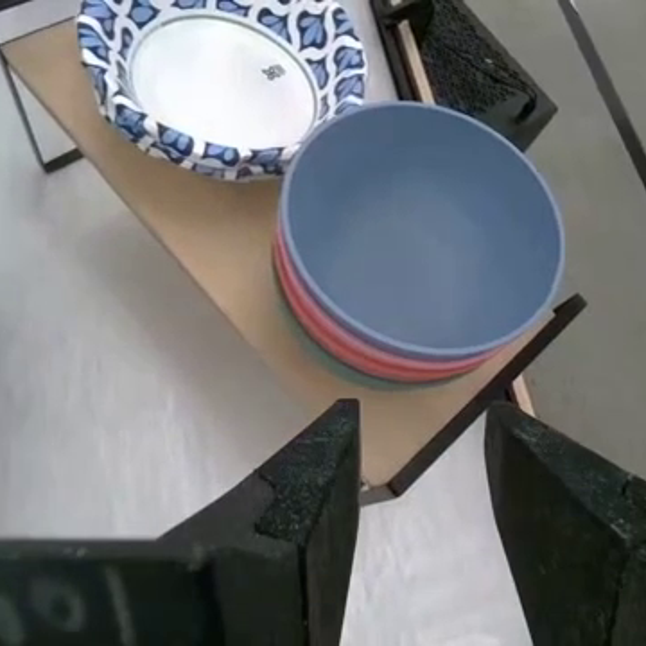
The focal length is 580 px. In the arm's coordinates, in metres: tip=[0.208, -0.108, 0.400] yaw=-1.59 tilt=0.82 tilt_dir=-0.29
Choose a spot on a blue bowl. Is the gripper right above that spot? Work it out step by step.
Blue bowl: at (422, 226)
Going straight down, the gripper lands at: (248, 549)
Gap right in the picture ≈ 0.068 m
Gap up in the picture ≈ 0.170 m
Picture right, in the arm's axes = (cos(yaw), sin(yaw)) = (cos(-1.59), sin(-1.59)) = (-0.019, -1.000)
Picture up, in the arm's axes = (-sin(yaw), cos(yaw)) = (1.000, -0.019)
Move = gap right × picture right + gap up × picture up = 0.068 × (-0.019, -1.000) + 0.170 × (1.000, -0.019) = (0.169, -0.071) m
Target = tip + move = (0.208, -0.108) + (0.169, -0.071) = (0.377, -0.179) m
Distance to move = √(0.169² + (-0.071)²) = 0.183 m
Lined up (within 0.02 m)? 0.183 ≥ 0.02, so no
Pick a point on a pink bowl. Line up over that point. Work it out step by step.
Pink bowl: at (397, 368)
Going straight down, the gripper lands at: (248, 549)
Gap right in the picture ≈ 0.047 m
Gap up in the picture ≈ 0.073 m
Picture right, in the arm's axes = (cos(yaw), sin(yaw)) = (cos(-1.59), sin(-1.59)) = (-0.019, -1.000)
Picture up, in the arm's axes = (-sin(yaw), cos(yaw)) = (1.000, -0.019)
Move = gap right × picture right + gap up × picture up = 0.047 × (-0.019, -1.000) + 0.073 × (1.000, -0.019) = (0.072, -0.048) m
Target = tip + move = (0.208, -0.108) + (0.072, -0.048) = (0.280, -0.156) m
Distance to move = √(0.072² + (-0.048)²) = 0.087 m
Already lined up (within 0.02 m)? 0.087 ≥ 0.02, so no
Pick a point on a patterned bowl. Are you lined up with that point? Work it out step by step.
Patterned bowl: at (223, 74)
Going straight down, the gripper lands at: (248, 549)
Gap right in the picture ≈ -0.062 m
Gap up in the picture ≈ 0.313 m
Picture right, in the arm's axes = (cos(yaw), sin(yaw)) = (cos(-1.59), sin(-1.59)) = (-0.019, -1.000)
Picture up, in the arm's axes = (-sin(yaw), cos(yaw)) = (1.000, -0.019)
Move = gap right × picture right + gap up × picture up = -0.062 × (-0.019, -1.000) + 0.313 × (1.000, -0.019) = (0.314, 0.056) m
Target = tip + move = (0.208, -0.108) + (0.314, 0.056) = (0.522, -0.052) m
Distance to move = √(0.314² + 0.056²) = 0.319 m
Lined up (within 0.02 m)? 0.319 ≥ 0.02, so no
